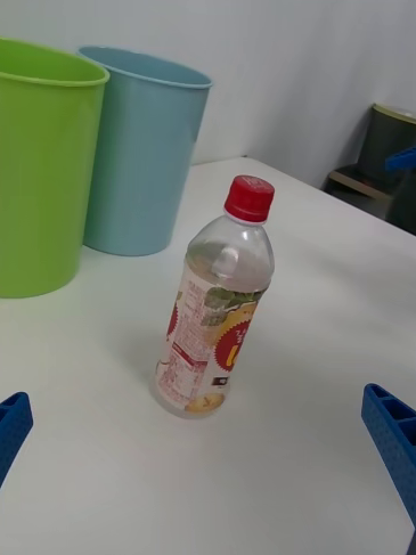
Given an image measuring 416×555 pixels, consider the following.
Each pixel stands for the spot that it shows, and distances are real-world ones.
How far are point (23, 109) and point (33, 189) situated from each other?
0.073 metres

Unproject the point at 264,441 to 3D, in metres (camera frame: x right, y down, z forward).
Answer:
(0.049, 0.141, 0.386)

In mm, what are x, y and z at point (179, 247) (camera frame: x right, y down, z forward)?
(-40, -42, 634)

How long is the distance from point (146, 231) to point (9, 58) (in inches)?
9.47

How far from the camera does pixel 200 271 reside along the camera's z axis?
0.320 meters

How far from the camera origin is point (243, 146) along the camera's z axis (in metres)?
1.052

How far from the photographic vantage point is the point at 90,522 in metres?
0.296

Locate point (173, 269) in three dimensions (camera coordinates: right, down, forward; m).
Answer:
(-0.045, -0.011, 0.583)

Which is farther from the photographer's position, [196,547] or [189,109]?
[189,109]

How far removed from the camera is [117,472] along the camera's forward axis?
33.1 centimetres

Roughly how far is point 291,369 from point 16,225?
0.310m

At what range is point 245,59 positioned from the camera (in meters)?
0.892

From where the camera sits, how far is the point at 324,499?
0.349m

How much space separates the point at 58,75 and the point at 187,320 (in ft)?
1.028

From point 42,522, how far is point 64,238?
10.49 inches

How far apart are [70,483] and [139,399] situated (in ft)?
0.313

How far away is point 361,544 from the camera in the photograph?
1.064 feet

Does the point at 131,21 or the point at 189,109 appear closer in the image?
the point at 189,109

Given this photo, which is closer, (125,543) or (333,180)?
(125,543)

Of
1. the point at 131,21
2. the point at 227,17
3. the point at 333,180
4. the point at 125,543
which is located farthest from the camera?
the point at 333,180

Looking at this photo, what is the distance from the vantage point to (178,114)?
1.618 ft

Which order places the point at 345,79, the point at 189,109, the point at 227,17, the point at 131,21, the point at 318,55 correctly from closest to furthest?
the point at 189,109, the point at 131,21, the point at 227,17, the point at 318,55, the point at 345,79

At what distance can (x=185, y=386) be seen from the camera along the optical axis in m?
0.370
